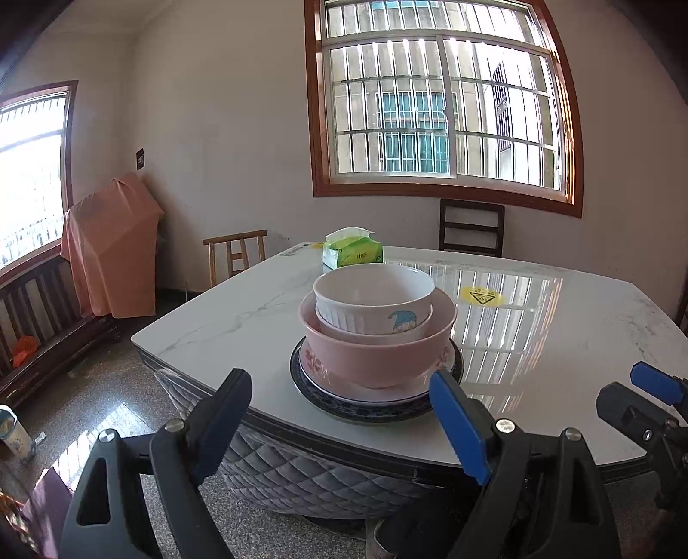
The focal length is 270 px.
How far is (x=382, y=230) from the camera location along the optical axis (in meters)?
1.393

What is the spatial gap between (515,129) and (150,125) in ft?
9.717

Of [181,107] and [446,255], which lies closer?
[446,255]

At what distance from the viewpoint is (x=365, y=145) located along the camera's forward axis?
4.700ft

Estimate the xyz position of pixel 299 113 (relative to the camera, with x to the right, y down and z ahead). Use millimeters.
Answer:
(-233, -1080, 1260)

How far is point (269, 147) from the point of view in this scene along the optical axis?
140.6cm

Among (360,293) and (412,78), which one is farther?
(412,78)

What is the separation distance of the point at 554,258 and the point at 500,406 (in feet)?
4.480

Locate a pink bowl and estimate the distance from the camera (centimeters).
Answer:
(378,356), 19.8 centimeters

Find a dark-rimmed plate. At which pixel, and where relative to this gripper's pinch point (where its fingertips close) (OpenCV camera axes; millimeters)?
(309, 395), offset (-28, 59, 109)

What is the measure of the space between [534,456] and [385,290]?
0.240 m

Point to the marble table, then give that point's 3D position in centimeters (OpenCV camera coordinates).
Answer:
(536,366), at (27.0, 9.4, 27.8)

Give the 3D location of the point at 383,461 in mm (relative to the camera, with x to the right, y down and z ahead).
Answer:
(42, 156, 213)

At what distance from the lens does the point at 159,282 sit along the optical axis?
2.302m

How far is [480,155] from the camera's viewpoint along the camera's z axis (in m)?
1.217

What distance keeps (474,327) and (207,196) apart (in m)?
1.966

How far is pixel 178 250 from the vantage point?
2023mm

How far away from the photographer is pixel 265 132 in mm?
1371

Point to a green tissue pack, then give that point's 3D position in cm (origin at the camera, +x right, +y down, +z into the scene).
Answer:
(352, 251), at (3.3, -11.4, 64.7)

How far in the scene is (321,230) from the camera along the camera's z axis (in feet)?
4.988

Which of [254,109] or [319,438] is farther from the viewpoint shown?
[254,109]

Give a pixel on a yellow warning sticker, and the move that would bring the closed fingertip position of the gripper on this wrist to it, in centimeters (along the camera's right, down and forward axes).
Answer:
(479,296), offset (28.7, -3.6, 35.4)
